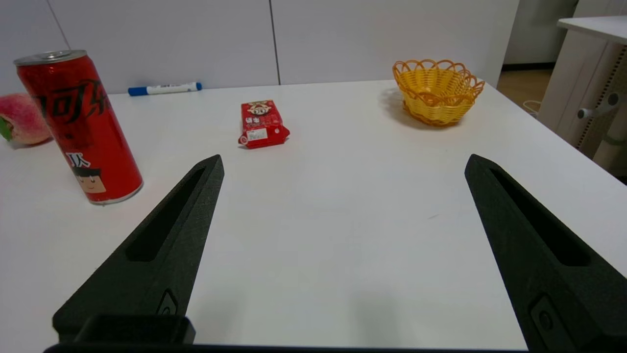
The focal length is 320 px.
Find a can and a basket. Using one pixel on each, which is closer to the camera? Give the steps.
Can: pixel (57, 74), depth ≈ 26.6 cm
Basket: pixel (441, 87), depth ≈ 49.8 cm
Compare the depths: 26.6 < 49.8
Answer: can
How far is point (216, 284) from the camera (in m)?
0.248
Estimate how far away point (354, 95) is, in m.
0.571
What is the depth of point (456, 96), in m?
0.438
